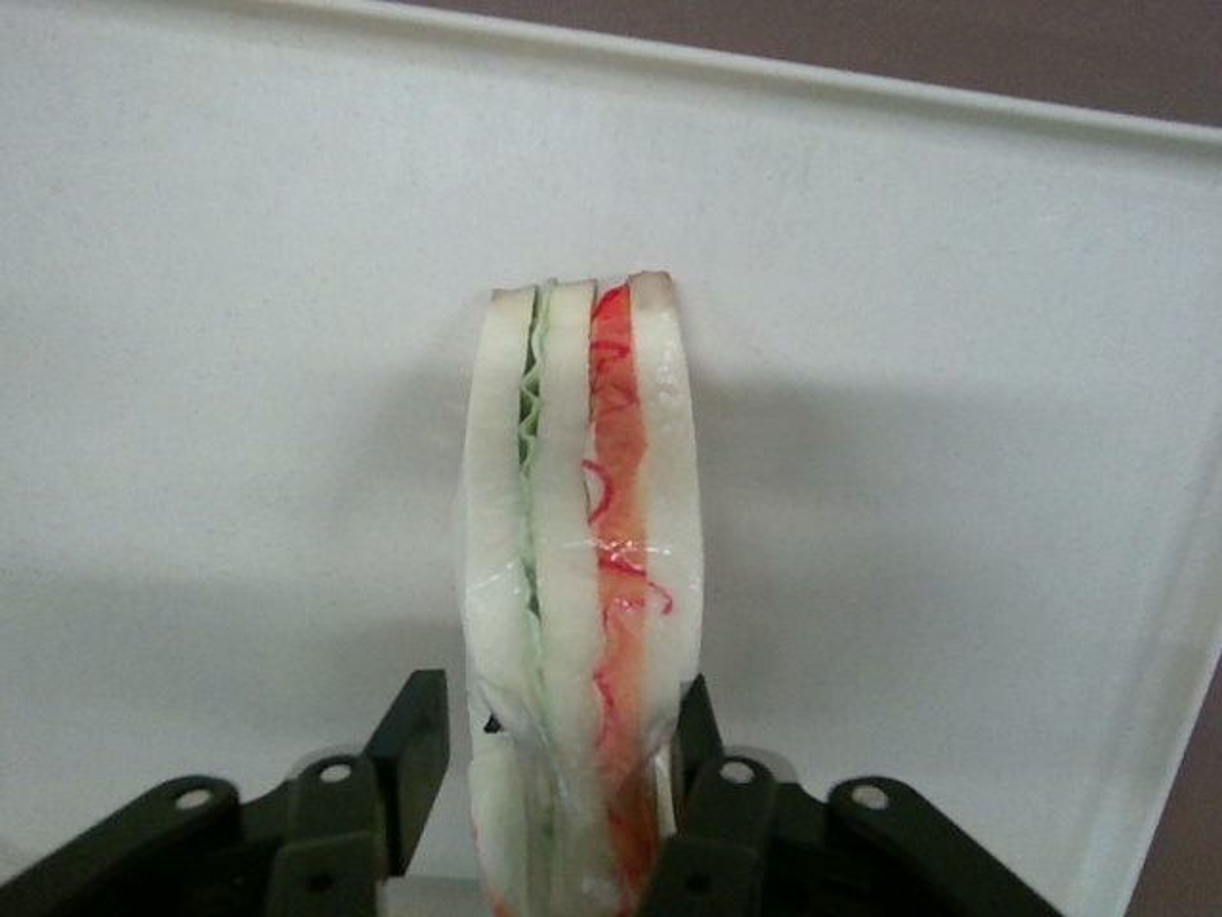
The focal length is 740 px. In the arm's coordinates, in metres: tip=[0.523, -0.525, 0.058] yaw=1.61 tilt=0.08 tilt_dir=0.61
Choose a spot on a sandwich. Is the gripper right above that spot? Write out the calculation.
Sandwich: pixel (583, 633)
Spot straight below the gripper: (561, 705)
Error right in the picture ≈ 0.005 m
Error up in the picture ≈ 0.027 m
Picture right, in the arm's axes = (cos(yaw), sin(yaw)) = (cos(1.61), sin(1.61)) = (-0.039, 0.999)
Picture up, in the arm's axes = (-sin(yaw), cos(yaw)) = (-0.999, -0.039)
Move = error right · picture right + error up · picture up = 0.005 · (-0.039, 0.999) + 0.027 · (-0.999, -0.039) = (-0.027, 0.004) m
Goal = tip + move = (0.523, -0.525) + (-0.027, 0.004) = (0.496, -0.521) m
Length of the move = √((-0.027)² + 0.004²) = 0.027 m
Lined up (within 0.02 m)? 0.027 ≥ 0.02, so no
